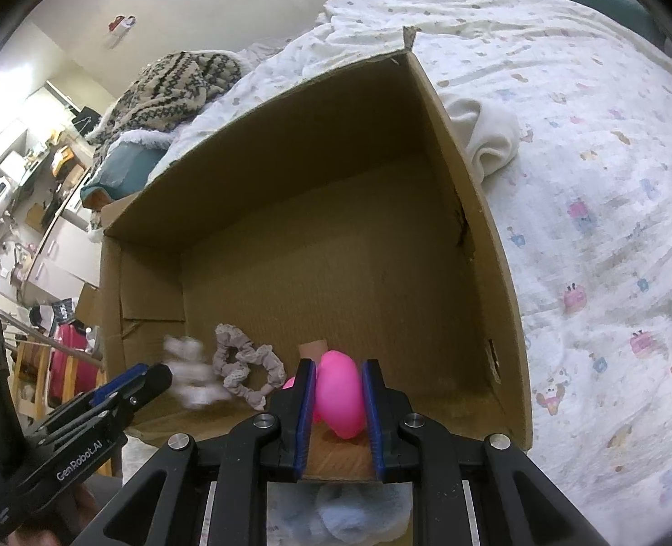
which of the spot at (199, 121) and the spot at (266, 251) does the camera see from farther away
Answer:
the spot at (199, 121)
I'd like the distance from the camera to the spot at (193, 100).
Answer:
61.4 cm
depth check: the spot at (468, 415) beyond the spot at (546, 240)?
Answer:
no
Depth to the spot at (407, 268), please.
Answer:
19.0 cm
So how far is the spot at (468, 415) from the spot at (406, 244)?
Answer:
12.0 cm
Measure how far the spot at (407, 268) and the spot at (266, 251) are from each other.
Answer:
12.1 cm
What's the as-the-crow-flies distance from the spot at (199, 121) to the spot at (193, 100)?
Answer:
13.0 cm
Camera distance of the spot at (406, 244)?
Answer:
19.3 cm
